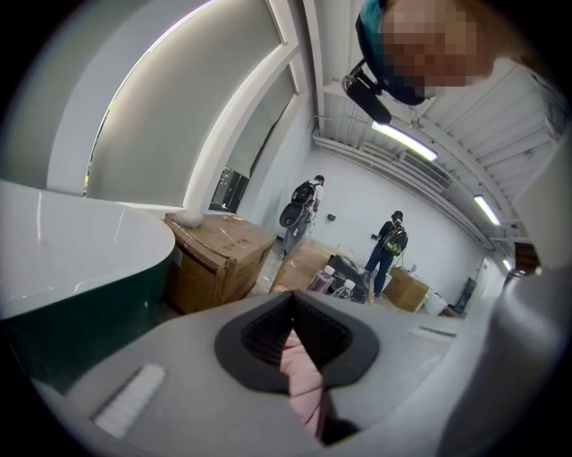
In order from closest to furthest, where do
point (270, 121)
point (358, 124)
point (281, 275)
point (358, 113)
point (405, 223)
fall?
point (281, 275), point (270, 121), point (358, 113), point (358, 124), point (405, 223)

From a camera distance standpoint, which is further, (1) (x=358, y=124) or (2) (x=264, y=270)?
(1) (x=358, y=124)

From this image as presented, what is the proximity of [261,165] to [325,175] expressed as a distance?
171.4cm

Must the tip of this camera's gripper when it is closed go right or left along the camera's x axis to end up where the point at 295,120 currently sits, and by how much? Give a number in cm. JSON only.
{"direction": "right", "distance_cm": 8.3}

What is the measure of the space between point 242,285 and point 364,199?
296.4cm

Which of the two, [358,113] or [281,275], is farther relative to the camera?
[358,113]

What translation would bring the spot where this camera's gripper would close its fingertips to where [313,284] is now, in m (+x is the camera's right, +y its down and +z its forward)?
(0.073, 0.138, 0.318)

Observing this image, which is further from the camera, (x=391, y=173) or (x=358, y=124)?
(x=391, y=173)

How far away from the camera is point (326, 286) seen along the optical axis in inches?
16.13

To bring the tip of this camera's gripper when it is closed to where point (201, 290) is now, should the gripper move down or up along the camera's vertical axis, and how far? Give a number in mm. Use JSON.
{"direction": "down", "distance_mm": 226}

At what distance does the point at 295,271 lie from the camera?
2.219 feet

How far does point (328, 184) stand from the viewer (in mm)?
2864

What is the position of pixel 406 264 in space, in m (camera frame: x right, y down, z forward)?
(2.809, 0.899, 2.567)

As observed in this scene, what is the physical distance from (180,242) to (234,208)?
1359mm

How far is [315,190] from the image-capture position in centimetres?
203.0

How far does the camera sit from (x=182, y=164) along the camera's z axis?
0.812 metres

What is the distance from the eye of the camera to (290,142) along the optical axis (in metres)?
1.806

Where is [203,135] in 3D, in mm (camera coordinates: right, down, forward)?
(-678, -732, 837)

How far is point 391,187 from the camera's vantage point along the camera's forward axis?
101.85 inches

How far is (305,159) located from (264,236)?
2.473 meters

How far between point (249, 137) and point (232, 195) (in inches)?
30.72

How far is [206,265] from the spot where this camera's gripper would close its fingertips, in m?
0.492

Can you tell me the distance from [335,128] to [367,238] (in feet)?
8.201

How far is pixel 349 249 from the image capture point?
2.678m

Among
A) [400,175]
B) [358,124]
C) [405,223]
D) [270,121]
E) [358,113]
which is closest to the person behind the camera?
[270,121]

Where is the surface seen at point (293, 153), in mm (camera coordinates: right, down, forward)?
(78, -1249, 2117)

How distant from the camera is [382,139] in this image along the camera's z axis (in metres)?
2.025
